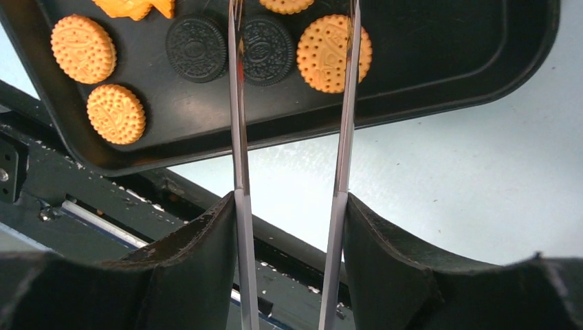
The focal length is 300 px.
To reach the dark cookie located at (195, 39) starting at the round orange cookie located at (84, 48), which would be the wrong way to move in the image, right or left? left
If you numbered the dark cookie located at (195, 39) and the round orange cookie located at (84, 48) from right to left, which would get number 1: the dark cookie located at (195, 39) or the round orange cookie located at (84, 48)? the dark cookie
